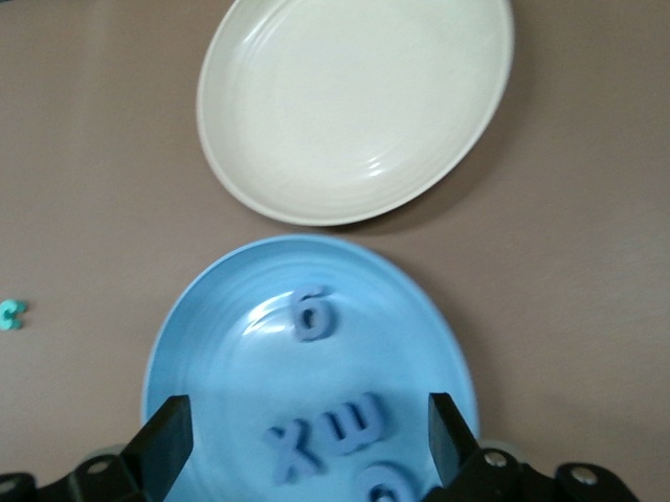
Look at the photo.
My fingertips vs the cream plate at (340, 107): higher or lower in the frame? Lower.
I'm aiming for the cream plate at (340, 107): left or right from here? Right.
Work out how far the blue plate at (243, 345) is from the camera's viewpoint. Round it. 10 inches.
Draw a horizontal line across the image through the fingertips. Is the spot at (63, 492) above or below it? Below.
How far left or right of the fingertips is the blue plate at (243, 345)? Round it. Left: 2 inches.
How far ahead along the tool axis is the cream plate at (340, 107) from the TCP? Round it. 4 inches.
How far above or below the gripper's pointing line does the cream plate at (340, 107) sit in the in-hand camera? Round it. Up: 6 inches.
